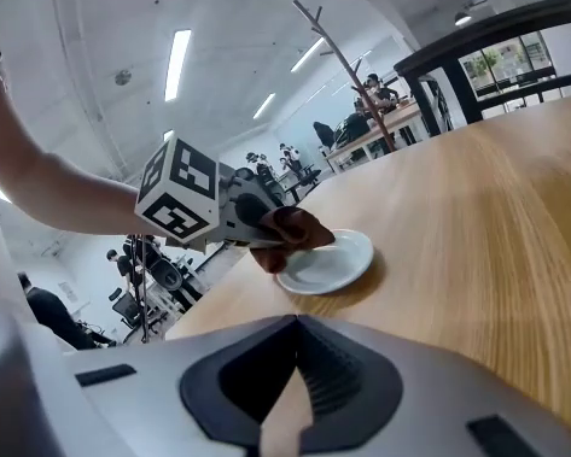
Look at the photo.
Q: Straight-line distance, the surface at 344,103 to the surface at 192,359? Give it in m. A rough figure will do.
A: 5.77 m
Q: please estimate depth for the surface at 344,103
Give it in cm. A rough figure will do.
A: 430 cm
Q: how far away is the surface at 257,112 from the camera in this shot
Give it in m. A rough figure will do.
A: 5.02 m
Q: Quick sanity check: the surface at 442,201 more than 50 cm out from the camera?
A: no
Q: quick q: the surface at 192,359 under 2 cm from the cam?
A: no
